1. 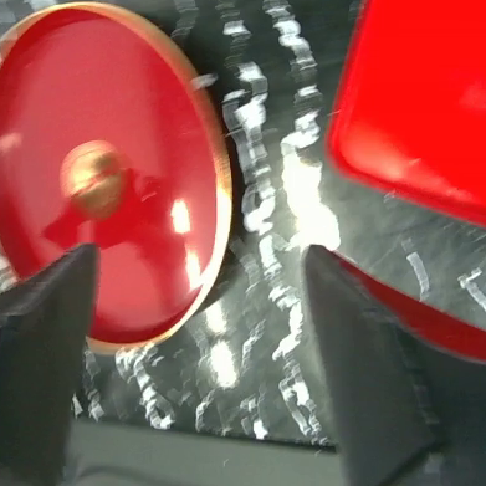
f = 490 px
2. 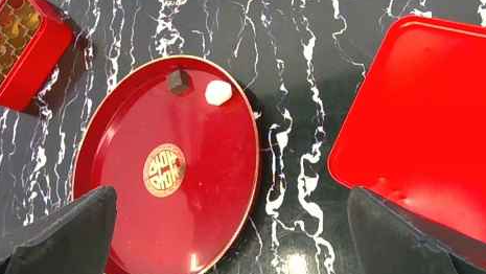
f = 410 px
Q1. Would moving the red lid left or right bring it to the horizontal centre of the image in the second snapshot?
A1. left

